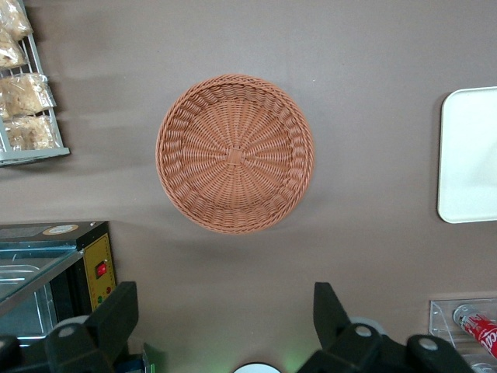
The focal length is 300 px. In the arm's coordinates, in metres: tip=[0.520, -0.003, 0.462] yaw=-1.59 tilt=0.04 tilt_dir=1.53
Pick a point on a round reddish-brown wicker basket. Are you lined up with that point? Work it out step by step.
Round reddish-brown wicker basket: at (234, 152)
Spot straight below the gripper: (251, 179)
Gap right in the picture ≈ -0.033 m
Gap up in the picture ≈ 0.054 m
Picture right, in the arm's axes = (cos(yaw), sin(yaw)) = (cos(-1.59), sin(-1.59)) = (-0.019, -1.000)
Picture up, in the arm's axes = (-sin(yaw), cos(yaw)) = (1.000, -0.019)
Move = gap right × picture right + gap up × picture up = -0.033 × (-0.019, -1.000) + 0.054 × (1.000, -0.019) = (0.055, 0.032) m
Goal = tip + move = (0.520, -0.003) + (0.055, 0.032) = (0.575, 0.029) m
Length of the move = √(0.055² + 0.032²) = 0.064 m
Lined up (within 0.02 m)? 0.064 ≥ 0.02, so no
